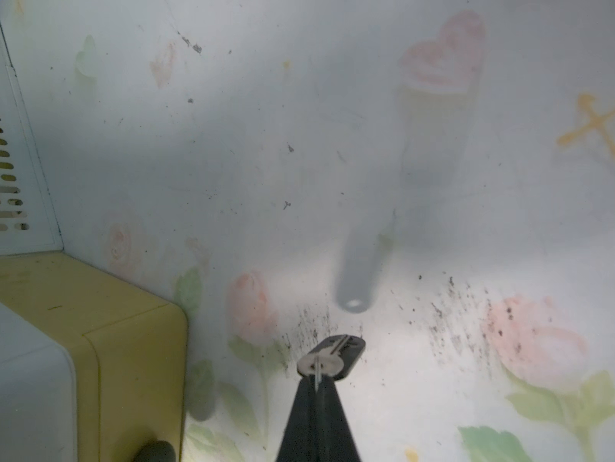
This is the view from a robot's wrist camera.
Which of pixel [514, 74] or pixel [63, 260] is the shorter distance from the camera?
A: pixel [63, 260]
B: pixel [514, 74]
B
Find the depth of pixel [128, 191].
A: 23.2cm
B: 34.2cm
A
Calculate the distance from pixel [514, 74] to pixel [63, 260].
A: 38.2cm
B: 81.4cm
A
